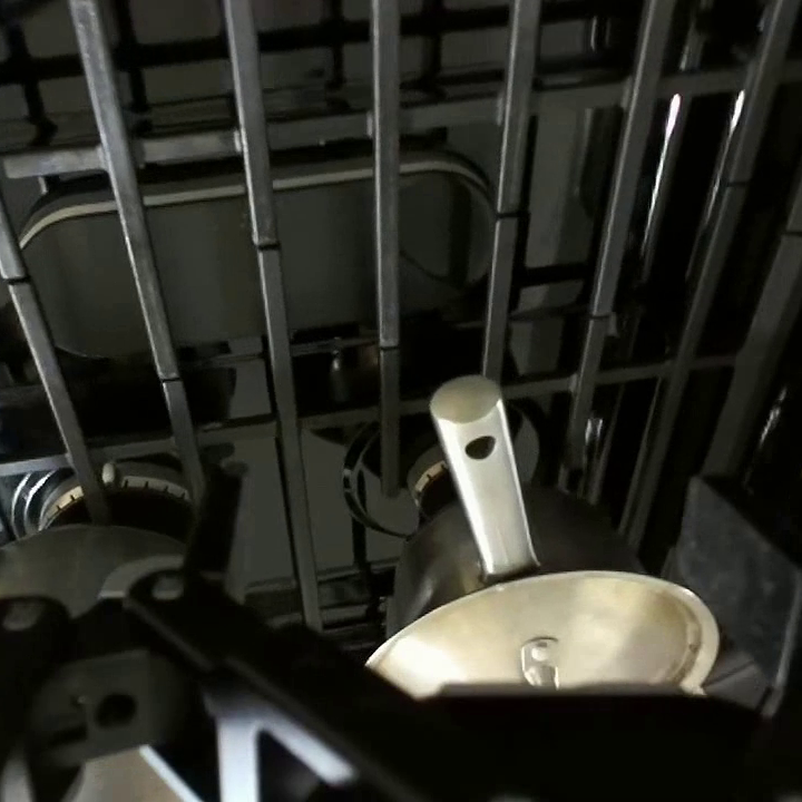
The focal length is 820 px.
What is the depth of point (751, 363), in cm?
42.8
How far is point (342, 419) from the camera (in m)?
0.409
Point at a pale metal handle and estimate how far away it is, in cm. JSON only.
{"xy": [469, 410], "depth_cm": 26.1}
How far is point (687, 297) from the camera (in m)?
0.407
